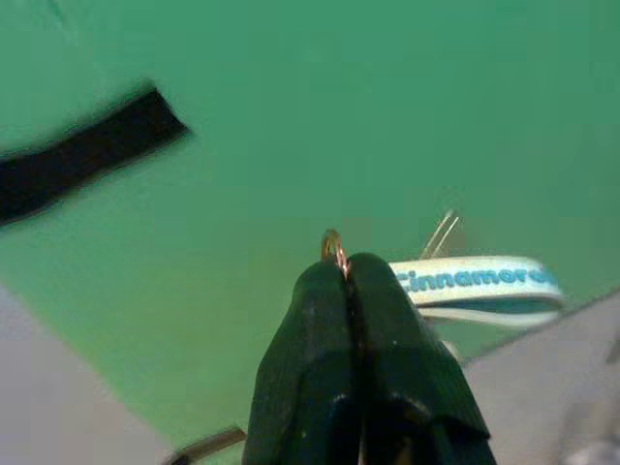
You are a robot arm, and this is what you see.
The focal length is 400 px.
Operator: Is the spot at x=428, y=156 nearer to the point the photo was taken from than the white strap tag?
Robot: No.
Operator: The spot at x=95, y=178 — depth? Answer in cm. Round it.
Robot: I'd estimate 12 cm.
